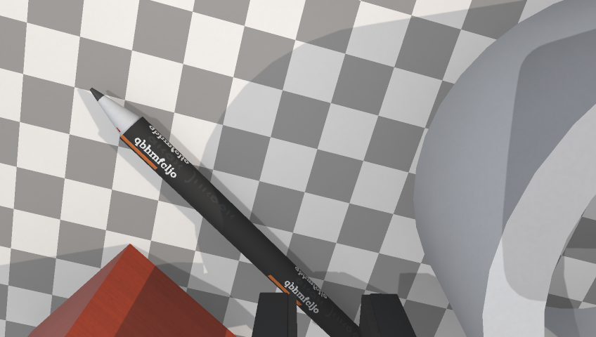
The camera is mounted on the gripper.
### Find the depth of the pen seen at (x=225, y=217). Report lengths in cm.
11.5 centimeters

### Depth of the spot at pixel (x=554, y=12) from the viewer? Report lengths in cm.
9.9 centimeters

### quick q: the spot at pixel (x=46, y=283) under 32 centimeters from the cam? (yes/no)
yes

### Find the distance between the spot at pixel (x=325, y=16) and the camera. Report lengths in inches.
4.2 inches

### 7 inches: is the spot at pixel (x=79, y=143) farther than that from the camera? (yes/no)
no

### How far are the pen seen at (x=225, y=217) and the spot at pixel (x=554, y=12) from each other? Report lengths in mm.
86 millimeters

